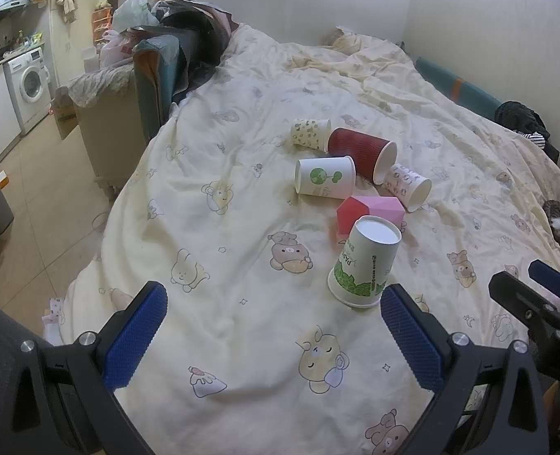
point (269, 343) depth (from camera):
20.7 cm
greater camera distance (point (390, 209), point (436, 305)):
point (390, 209)
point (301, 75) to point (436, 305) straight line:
98.5 cm
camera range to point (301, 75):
91.7 cm
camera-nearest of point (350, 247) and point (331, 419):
point (331, 419)
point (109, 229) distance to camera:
28.6 cm
